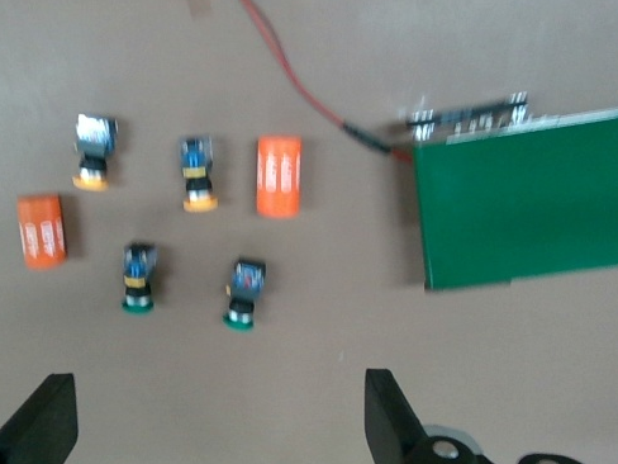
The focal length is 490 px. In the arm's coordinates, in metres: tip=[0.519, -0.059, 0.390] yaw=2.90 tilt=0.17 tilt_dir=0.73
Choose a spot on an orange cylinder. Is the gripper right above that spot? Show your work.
Orange cylinder: at (277, 154)
Where the gripper would land: (277, 179)
Offset right in the picture ≈ 0.000 m
Offset up in the picture ≈ 0.026 m
Picture right, in the arm's axes = (cos(yaw), sin(yaw)) = (cos(2.90), sin(2.90)) = (-0.971, 0.239)
Picture up, in the arm's axes = (-sin(yaw), cos(yaw)) = (-0.239, -0.971)
Move = offset right × picture right + offset up × picture up = 0.000 × (-0.971, 0.239) + 0.026 × (-0.239, -0.971) = (-0.006, -0.025) m
Goal = tip + move = (0.519, -0.059) + (-0.006, -0.025) = (0.513, -0.084) m
Distance to move = √((-0.006)² + (-0.025)²) = 0.026 m
Lined up (within 0.02 m)? 0.026 ≥ 0.02, so no
